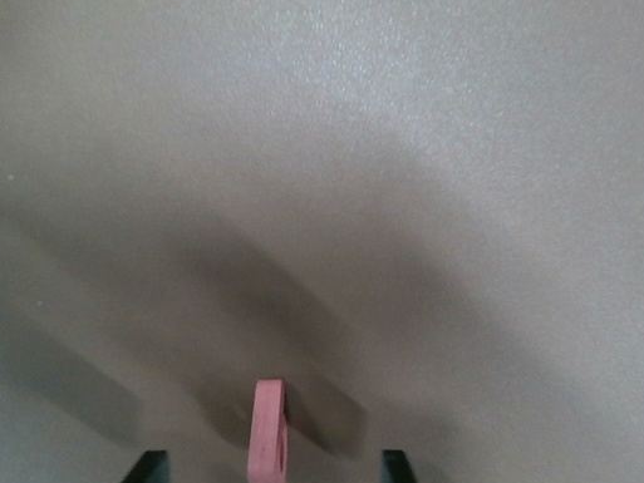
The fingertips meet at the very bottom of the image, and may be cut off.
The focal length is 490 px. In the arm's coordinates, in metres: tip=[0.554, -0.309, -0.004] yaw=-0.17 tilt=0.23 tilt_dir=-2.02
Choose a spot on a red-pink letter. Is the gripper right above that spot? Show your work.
Red-pink letter: at (269, 438)
Going straight down, the gripper lands at: (274, 470)
Gap right in the image ≈ 0.001 m
Gap up in the image ≈ 0.024 m
Image right, in the arm's axes = (cos(yaw), sin(yaw)) = (cos(-0.17), sin(-0.17)) = (0.986, -0.169)
Image up, in the arm's axes = (-sin(yaw), cos(yaw)) = (0.169, 0.986)
Move = gap right · image right + gap up · image up = 0.001 · (0.986, -0.169) + 0.024 · (0.169, 0.986) = (0.005, 0.023) m
Goal = tip + move = (0.554, -0.309) + (0.005, 0.023) = (0.559, -0.286) m
Distance to move = √(0.005² + 0.023²) = 0.024 m
Lined up (within 0.02 m)? 0.024 ≥ 0.02, so no
